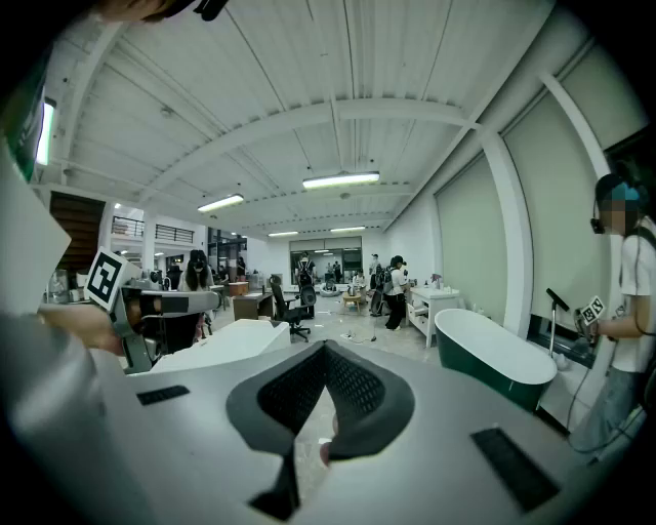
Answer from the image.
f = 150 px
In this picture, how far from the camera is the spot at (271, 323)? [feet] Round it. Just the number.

6

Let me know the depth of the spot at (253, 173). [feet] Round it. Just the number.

8

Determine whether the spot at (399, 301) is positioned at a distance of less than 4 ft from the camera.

No.

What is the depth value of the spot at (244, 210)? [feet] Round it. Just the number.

12

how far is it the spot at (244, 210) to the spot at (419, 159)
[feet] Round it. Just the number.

13

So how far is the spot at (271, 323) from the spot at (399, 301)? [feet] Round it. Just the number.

7

